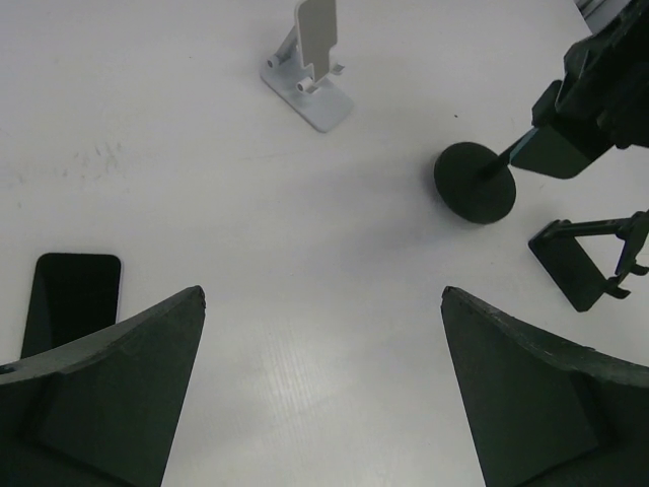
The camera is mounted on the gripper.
Aligning the TCP with the phone at (75,288) requires a shift to the left.
The distance from the camera to the phone at (75,288) is 0.349 m.
